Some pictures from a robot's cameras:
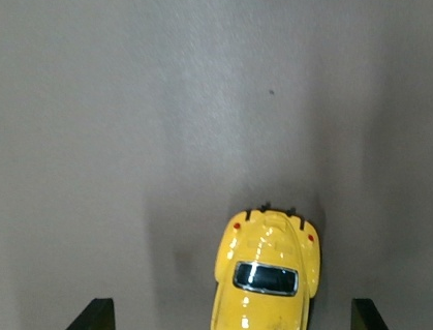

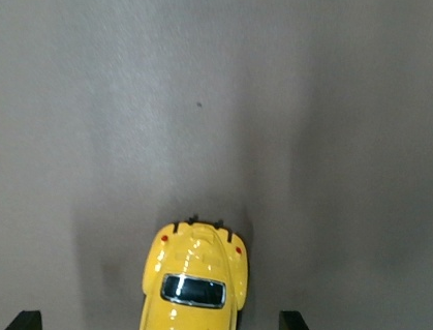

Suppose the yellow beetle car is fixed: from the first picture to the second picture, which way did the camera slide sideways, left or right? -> right
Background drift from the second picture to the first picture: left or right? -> right
